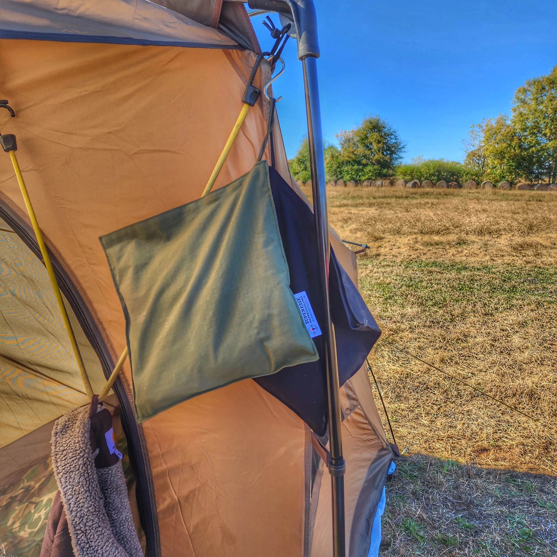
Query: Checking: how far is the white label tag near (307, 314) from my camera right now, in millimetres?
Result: 682
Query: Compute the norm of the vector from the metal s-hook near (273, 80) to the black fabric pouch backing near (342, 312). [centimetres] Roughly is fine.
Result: 37
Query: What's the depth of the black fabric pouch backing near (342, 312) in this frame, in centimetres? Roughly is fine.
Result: 71
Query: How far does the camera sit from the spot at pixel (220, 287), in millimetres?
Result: 634
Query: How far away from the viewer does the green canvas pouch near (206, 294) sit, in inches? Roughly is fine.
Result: 25
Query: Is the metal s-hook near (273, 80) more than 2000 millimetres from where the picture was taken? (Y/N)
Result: N
